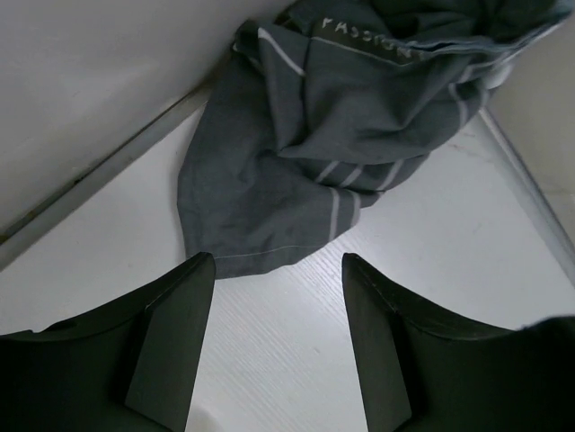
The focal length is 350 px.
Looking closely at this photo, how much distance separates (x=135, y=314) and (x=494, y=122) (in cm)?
45.0

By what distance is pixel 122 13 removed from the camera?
0.18 metres

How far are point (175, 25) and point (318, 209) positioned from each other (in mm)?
174

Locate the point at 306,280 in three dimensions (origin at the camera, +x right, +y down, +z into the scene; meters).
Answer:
(0.016, 0.058, 0.345)

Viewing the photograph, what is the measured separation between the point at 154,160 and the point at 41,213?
98 millimetres

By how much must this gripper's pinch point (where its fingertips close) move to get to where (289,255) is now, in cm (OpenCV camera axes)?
(0.6, 1.5, 17.9)

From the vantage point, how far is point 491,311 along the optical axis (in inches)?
16.19

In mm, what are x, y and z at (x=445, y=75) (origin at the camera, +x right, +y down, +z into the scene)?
(118, -111, 266)

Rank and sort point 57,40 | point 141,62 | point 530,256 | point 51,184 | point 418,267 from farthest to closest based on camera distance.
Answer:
point 530,256
point 418,267
point 51,184
point 141,62
point 57,40

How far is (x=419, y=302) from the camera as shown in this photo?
0.293 ft

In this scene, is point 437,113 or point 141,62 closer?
point 141,62

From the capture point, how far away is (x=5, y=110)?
175mm

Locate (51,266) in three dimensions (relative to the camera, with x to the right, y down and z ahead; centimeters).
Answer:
(-19.4, 3.7, 28.3)

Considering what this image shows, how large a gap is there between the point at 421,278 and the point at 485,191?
12.9 centimetres

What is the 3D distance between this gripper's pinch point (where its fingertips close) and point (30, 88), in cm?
15.2

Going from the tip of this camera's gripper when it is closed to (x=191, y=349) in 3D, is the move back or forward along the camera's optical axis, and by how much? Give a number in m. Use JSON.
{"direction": "back", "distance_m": 0.035}

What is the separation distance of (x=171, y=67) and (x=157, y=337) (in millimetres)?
234

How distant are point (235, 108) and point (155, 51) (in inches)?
3.04

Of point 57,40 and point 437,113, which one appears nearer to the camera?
point 57,40

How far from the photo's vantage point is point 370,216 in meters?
0.36

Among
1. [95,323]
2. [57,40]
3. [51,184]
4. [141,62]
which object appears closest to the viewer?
[95,323]

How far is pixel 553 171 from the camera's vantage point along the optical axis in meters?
0.41

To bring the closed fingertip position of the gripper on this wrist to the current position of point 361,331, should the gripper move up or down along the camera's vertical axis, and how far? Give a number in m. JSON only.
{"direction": "down", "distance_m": 0.018}

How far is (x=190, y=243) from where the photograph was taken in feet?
0.98

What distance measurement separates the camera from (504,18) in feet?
0.85

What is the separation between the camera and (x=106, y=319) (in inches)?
3.06

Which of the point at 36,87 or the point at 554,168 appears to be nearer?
the point at 36,87
